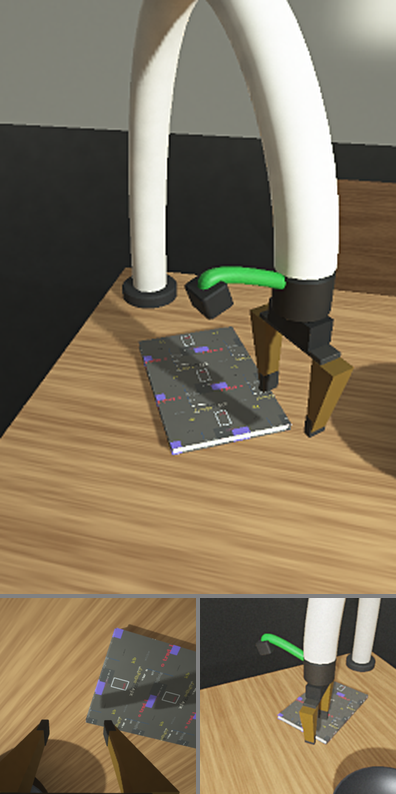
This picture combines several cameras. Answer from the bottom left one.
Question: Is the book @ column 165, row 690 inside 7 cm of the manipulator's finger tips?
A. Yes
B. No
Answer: B

